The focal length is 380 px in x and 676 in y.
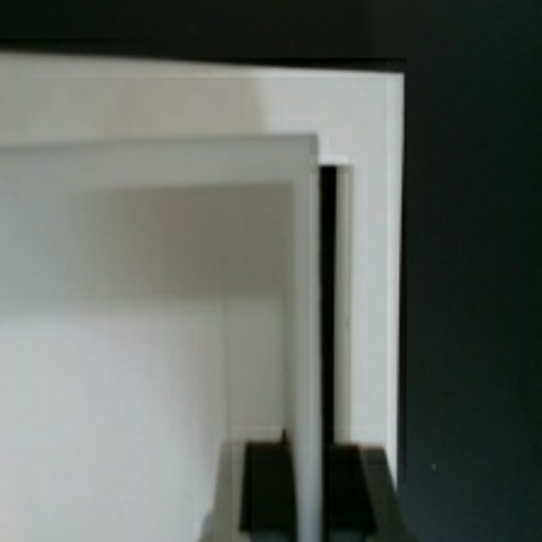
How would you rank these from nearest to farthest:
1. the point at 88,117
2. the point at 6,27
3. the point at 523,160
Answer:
the point at 88,117 → the point at 6,27 → the point at 523,160

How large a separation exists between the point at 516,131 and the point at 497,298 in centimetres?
4.7

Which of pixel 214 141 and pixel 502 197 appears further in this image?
pixel 502 197

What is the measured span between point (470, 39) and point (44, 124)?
0.615 ft

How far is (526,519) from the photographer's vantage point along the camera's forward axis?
0.205 metres

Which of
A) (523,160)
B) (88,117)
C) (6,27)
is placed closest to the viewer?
(88,117)

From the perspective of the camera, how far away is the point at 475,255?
0.192 metres

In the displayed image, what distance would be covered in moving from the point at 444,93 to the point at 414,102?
0.015 m

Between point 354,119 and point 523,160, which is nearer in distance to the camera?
point 354,119

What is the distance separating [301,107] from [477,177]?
0.318ft

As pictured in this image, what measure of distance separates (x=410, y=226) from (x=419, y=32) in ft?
0.169

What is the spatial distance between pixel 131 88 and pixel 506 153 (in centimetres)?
17.5

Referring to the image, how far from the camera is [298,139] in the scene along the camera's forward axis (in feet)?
0.501

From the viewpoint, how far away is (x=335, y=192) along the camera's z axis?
183 millimetres

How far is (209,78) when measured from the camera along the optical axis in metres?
0.149

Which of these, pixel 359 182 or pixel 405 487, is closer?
pixel 359 182

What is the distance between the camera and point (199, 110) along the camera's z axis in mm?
150

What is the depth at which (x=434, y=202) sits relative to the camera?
188 mm

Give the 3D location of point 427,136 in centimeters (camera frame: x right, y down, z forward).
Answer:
(7.4, -3.5, 18.6)

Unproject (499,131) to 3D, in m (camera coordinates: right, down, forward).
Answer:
(0.110, -0.037, 0.188)

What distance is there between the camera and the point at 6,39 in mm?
168

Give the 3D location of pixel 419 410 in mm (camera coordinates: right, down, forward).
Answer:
(74, 41, 196)

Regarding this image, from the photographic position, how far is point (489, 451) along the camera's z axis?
0.657ft
